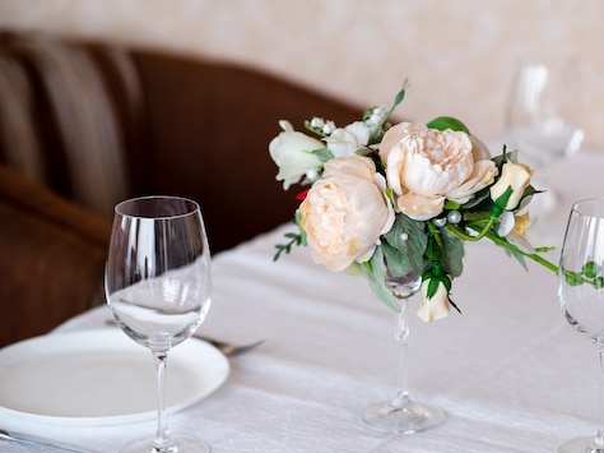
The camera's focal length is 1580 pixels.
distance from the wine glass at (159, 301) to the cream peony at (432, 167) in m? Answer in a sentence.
The segment joining the wine glass at (159, 301) and the cream peony at (432, 167) has a length of 0.25 m.
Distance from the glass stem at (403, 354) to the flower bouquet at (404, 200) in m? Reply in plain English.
Straight-line distance, the flower bouquet at (404, 200) to the glass stem at (403, 354): 0.17 m.
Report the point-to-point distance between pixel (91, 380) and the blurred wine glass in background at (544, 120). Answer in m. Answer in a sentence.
A string stretched from pixel (91, 380) to the blurred wine glass in background at (544, 120) would measure 0.84 m.
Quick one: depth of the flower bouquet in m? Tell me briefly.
The scene depth at the flower bouquet is 1.26 m.
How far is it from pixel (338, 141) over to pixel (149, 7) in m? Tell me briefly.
Going straight from pixel (338, 141) to pixel (149, 7) covers 1.63 m.
